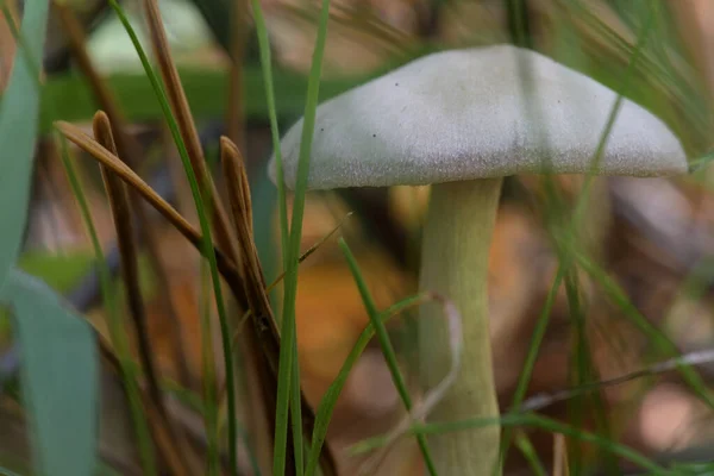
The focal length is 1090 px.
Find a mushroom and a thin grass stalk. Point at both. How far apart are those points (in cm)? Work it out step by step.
Mushroom: at (467, 174), depth ≈ 14.0 cm
Thin grass stalk: at (129, 260), depth ≈ 15.3 cm
Offset in the image plane ≈ 4.7 cm
Depth offset = 15.3 - 14.0 = 1.3 cm
Straight-line distance = √(offset in the image plane² + depth offset²) = √(4.7² + 1.3²) = 4.9 cm
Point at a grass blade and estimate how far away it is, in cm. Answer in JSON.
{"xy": [114, 323], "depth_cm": 14.2}
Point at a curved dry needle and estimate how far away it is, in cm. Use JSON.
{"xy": [145, 194], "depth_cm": 13.6}
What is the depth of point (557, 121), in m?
0.144
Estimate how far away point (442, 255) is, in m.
0.171
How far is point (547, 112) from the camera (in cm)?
14.5
